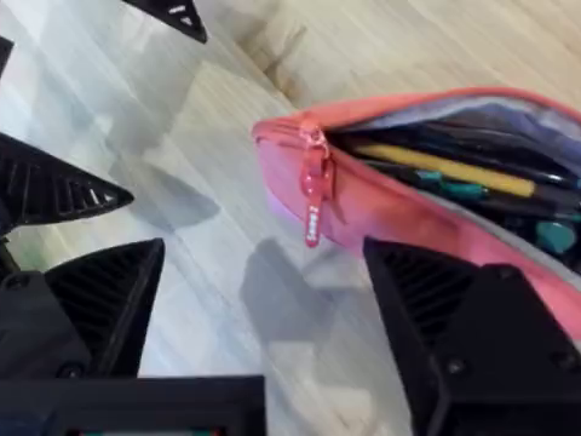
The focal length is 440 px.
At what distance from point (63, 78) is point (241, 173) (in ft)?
0.66

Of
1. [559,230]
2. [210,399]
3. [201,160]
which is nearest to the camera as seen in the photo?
[210,399]

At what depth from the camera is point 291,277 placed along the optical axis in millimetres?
331

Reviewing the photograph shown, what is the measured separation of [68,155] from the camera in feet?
1.27

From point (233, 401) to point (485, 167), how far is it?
0.22 metres

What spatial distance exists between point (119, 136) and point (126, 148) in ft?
0.04

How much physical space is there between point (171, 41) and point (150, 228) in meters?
0.16

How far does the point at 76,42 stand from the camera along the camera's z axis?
0.39 meters

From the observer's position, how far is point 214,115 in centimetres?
35.0

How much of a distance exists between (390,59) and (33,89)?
32.3 cm

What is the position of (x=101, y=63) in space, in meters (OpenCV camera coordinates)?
(-0.168, -0.137, 0.379)

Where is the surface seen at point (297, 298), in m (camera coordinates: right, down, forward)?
(0.004, 0.060, 0.330)

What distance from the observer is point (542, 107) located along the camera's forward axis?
0.665 ft

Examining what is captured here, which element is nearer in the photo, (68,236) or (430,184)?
(430,184)

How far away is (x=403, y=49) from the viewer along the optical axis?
31.3cm

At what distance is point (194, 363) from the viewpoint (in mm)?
351

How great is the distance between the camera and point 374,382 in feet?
1.03

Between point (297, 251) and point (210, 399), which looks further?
point (297, 251)

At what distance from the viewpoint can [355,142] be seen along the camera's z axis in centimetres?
28.3

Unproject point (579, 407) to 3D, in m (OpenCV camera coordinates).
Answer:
(0.066, 0.043, 0.107)

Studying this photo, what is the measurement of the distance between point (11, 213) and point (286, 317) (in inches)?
7.75

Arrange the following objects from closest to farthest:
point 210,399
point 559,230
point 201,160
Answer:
point 210,399 < point 559,230 < point 201,160

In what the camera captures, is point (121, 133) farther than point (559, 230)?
Yes
